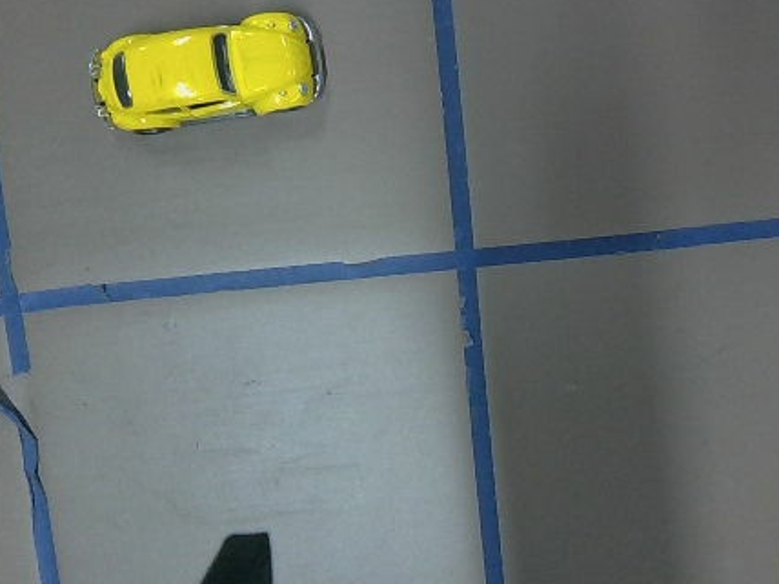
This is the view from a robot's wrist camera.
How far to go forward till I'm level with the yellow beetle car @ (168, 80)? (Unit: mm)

255 mm.

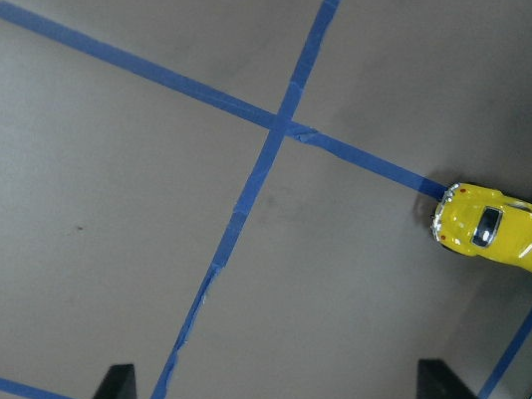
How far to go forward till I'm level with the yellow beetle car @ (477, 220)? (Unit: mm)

139 mm.

